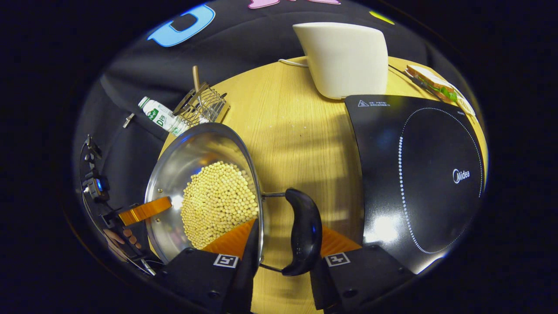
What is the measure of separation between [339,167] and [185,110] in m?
0.28

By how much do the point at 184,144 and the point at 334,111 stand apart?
255 mm

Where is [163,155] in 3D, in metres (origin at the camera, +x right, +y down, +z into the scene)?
(-0.215, -0.009, 0.191)

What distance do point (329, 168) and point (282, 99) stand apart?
18.2cm

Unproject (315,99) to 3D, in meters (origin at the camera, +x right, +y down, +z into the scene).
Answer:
(0.063, -0.122, 0.222)

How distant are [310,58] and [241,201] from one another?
0.26 metres

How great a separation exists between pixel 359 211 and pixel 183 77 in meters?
0.80

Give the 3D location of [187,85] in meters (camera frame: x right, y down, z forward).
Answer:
(-0.452, -0.414, 0.476)

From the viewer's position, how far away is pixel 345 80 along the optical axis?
153mm

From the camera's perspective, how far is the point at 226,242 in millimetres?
84

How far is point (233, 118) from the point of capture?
280 mm

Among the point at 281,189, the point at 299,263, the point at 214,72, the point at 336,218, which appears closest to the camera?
the point at 299,263

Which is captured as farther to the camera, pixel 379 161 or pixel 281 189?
pixel 281 189

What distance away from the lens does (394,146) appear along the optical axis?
0.10 m

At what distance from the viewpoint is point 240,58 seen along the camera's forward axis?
405 millimetres

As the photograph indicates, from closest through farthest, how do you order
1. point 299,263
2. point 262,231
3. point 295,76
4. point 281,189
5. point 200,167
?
1. point 299,263
2. point 262,231
3. point 281,189
4. point 200,167
5. point 295,76

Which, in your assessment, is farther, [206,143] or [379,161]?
[206,143]

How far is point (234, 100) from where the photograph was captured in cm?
31.8

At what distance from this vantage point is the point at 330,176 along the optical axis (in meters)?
0.16

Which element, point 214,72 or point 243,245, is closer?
point 243,245

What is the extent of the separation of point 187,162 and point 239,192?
0.13 metres

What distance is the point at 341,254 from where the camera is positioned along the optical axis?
6.1 centimetres

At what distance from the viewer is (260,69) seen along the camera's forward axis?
380mm
